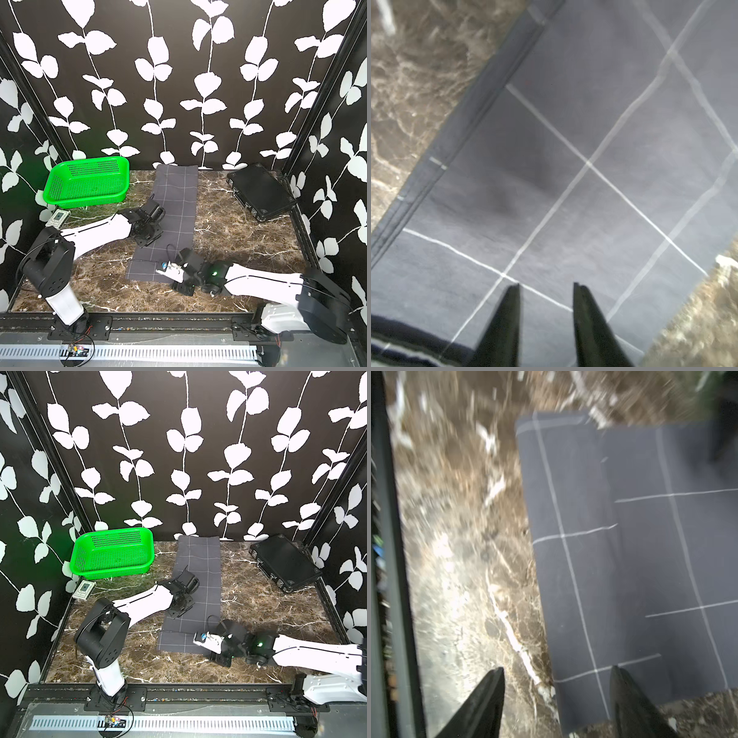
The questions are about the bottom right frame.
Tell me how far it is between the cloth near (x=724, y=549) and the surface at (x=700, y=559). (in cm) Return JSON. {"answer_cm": 2.6}
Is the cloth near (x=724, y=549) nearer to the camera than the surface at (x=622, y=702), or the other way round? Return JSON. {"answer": "surface at (x=622, y=702)"}
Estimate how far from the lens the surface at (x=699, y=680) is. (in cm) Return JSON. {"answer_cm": 15.9}
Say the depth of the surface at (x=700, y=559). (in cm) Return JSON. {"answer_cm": 17.9}
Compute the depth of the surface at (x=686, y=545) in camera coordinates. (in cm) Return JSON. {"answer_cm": 18.1}
